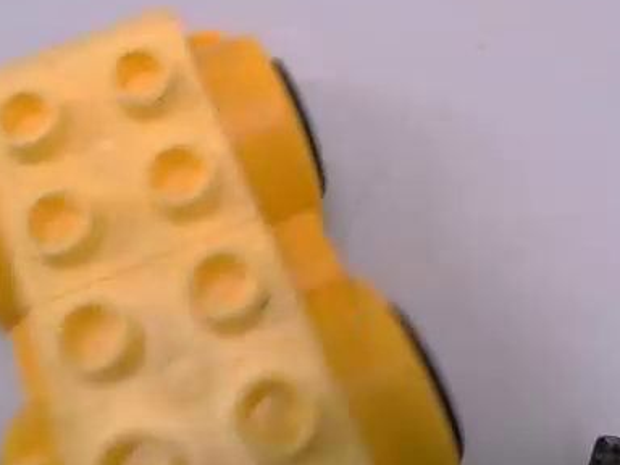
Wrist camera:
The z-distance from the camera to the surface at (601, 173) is 0.126 m.
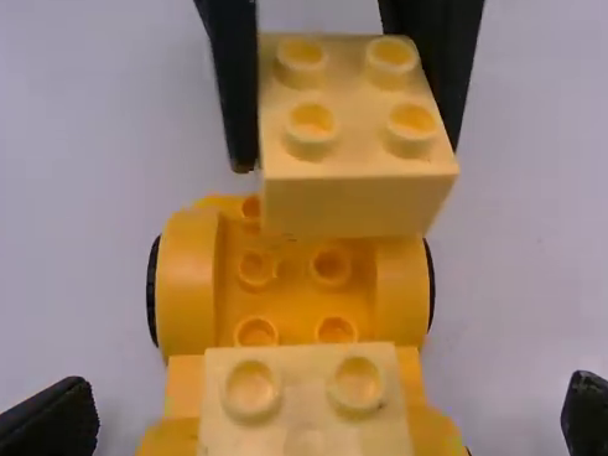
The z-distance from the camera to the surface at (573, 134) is 0.174 m.
